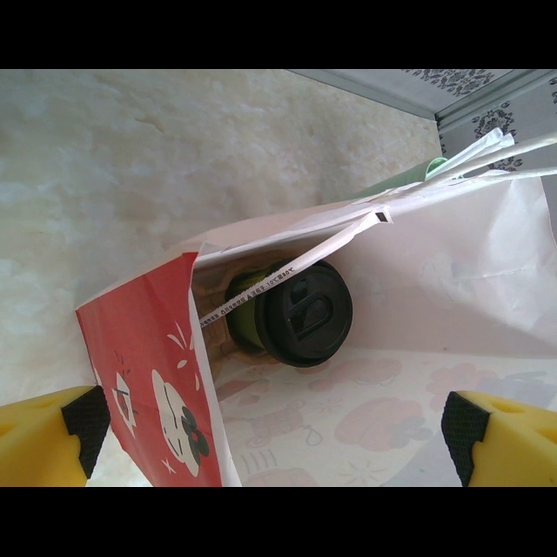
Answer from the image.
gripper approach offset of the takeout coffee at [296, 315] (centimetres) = 14.9
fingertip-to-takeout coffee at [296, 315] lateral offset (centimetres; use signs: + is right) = 1.6
